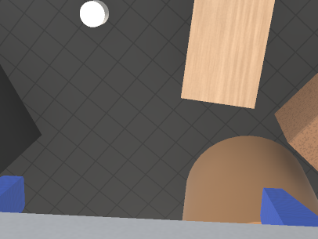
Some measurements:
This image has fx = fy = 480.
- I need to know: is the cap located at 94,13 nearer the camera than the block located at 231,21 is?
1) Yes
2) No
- 2)
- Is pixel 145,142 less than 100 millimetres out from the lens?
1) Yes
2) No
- 2)
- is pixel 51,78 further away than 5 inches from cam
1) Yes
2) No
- 1)
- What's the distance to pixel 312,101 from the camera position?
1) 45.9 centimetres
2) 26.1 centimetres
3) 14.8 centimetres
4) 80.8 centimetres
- 2)
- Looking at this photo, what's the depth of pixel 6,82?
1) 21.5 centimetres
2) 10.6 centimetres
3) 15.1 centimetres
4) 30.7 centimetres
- 4)
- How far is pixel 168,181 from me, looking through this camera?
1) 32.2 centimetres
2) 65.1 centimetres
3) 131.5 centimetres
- 1)
